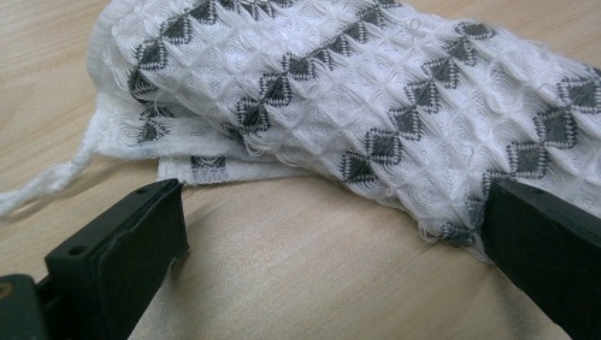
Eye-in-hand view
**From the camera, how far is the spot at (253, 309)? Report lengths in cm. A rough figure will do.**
The camera is 9 centimetres from the spot at (253, 309).

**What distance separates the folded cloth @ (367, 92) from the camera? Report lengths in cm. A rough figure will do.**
Around 10 centimetres.

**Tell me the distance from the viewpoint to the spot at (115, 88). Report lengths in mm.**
Its depth is about 106 millimetres.

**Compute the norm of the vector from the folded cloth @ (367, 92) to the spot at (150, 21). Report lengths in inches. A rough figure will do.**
roughly 3 inches

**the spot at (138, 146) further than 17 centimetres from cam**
No.

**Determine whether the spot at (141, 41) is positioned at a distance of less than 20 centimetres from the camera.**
Yes.

